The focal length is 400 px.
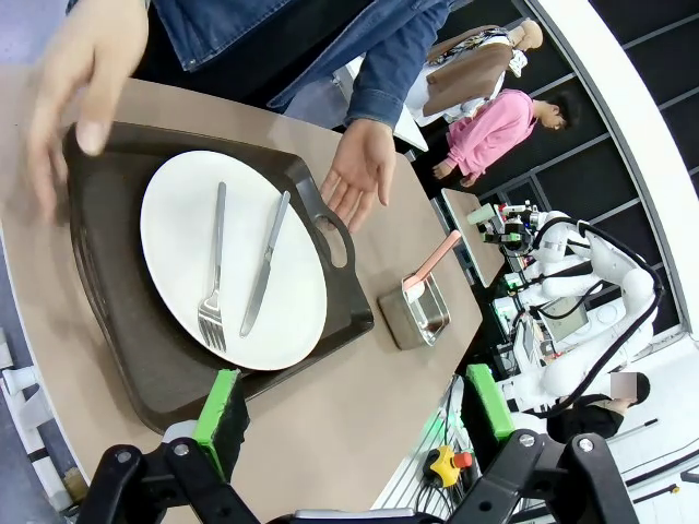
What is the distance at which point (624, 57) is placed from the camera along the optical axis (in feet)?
10.166

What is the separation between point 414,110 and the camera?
2001mm

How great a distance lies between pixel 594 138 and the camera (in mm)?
3687

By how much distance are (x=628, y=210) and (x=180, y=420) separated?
480.4 cm

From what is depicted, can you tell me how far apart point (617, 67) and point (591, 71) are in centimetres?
32.6

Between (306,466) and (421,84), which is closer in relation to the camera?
(306,466)

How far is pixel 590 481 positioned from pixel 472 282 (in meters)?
2.198

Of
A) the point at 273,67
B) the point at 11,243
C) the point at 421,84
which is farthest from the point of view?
the point at 421,84

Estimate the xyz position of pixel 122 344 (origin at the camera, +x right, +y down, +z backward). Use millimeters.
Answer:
(-182, 62, -283)

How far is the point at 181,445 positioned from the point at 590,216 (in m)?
4.846

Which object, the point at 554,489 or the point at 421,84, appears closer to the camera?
the point at 554,489

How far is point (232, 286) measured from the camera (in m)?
0.398

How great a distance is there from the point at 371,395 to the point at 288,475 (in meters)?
0.204

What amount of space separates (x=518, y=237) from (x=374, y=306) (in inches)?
26.59

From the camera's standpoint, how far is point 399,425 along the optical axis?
568 millimetres

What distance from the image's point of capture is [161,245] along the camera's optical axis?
33.7 centimetres

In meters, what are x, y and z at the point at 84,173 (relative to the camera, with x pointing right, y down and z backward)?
(-0.241, -0.087, -0.301)

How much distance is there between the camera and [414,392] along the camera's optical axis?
2.134 feet

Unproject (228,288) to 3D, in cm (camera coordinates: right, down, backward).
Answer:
(-12.2, 2.1, -39.3)

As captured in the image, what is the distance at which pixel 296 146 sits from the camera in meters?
0.658

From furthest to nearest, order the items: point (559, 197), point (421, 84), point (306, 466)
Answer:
point (559, 197) > point (421, 84) > point (306, 466)

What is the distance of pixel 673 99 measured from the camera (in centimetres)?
292.4

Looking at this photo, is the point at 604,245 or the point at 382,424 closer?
the point at 382,424
